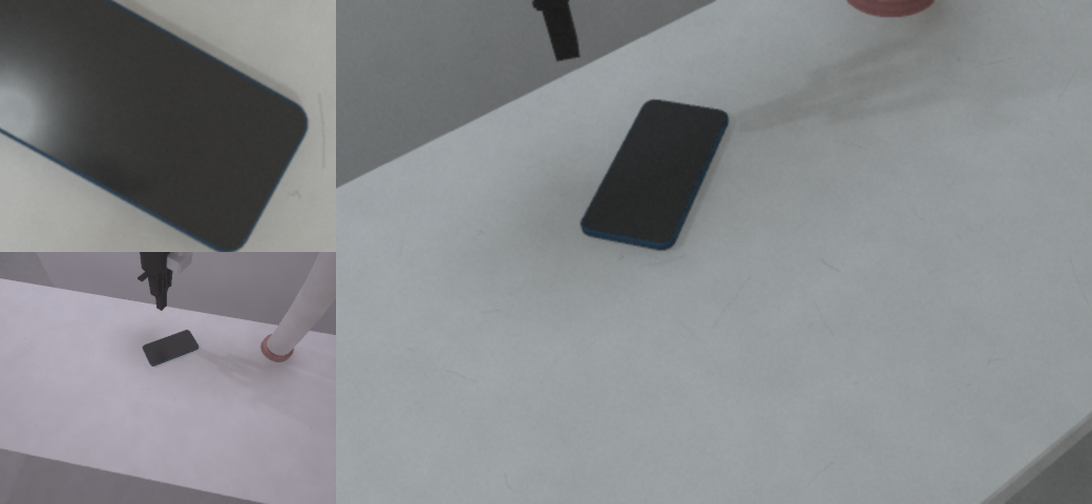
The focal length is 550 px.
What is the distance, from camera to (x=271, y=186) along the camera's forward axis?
10.02 inches

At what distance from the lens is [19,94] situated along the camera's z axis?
0.236 m

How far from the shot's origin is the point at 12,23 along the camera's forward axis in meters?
0.236

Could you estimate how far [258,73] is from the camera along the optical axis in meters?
0.262

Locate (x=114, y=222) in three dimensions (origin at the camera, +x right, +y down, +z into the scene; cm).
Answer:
(-2.5, 4.4, 25.1)

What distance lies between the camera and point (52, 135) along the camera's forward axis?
0.238 meters

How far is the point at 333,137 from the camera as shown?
0.268 meters

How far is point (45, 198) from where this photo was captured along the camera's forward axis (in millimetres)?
246

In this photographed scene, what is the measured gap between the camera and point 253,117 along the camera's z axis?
25.3 centimetres

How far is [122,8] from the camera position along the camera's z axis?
9.62 inches
